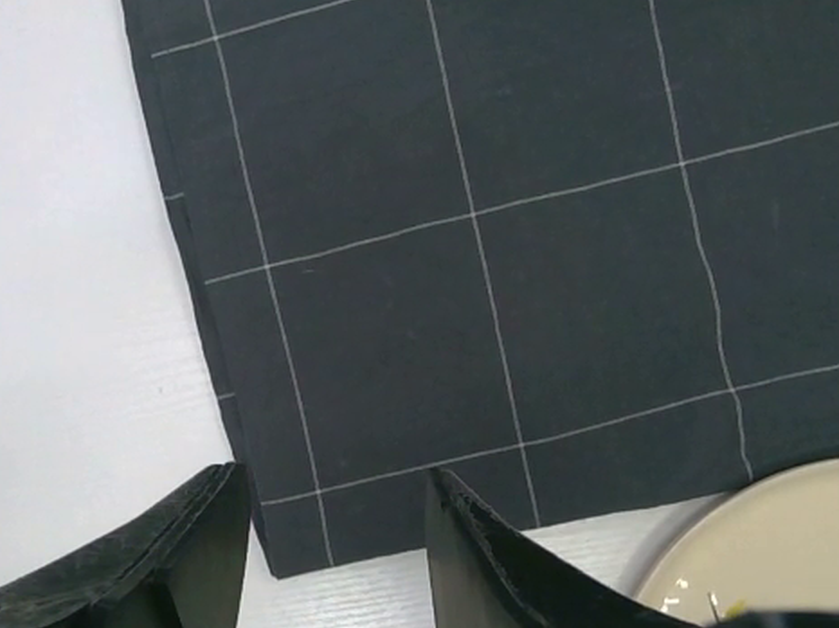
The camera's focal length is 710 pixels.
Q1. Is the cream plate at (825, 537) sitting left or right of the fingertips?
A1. Pretty sure it's right.

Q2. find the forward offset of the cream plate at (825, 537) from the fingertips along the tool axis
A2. 55 mm in the pointing direction.

